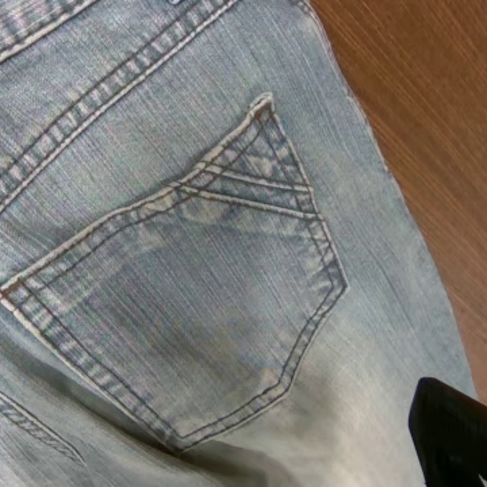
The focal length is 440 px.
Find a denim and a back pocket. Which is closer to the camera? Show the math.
Denim: at (95, 222), depth ~ 19.6 cm
Back pocket: at (179, 302), depth ~ 22.1 cm
Comparison: 19.6 < 22.1
Answer: denim
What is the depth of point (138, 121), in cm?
19.2
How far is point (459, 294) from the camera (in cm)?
29.0
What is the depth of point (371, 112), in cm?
23.0
